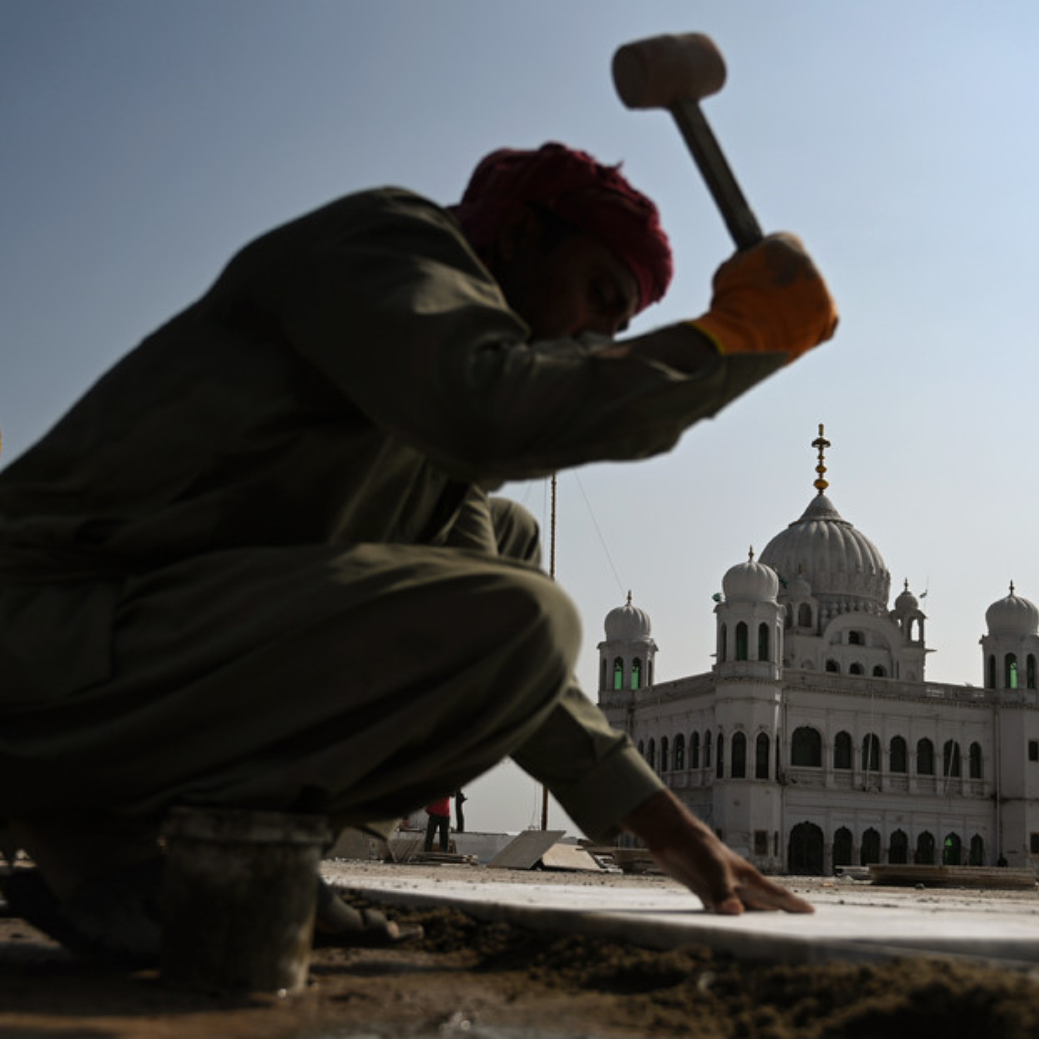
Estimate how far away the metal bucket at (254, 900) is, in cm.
150.7
